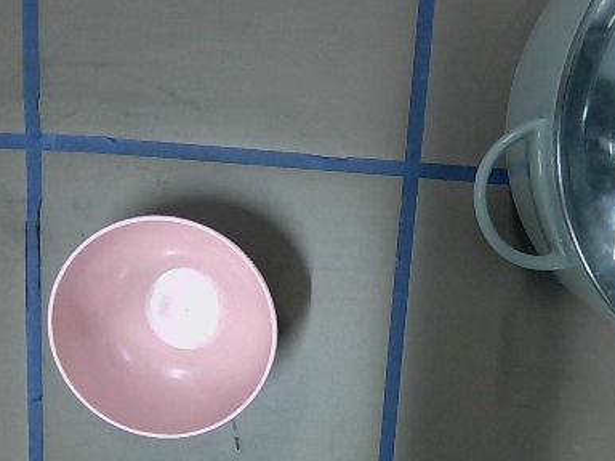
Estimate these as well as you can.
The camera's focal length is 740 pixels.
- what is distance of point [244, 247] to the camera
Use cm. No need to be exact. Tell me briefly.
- Point [244, 247] sits about 49 centimetres away.
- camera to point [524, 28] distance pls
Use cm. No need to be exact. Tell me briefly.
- I'd say 45 centimetres.
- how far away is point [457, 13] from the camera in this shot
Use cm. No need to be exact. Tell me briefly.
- It's about 45 centimetres away.
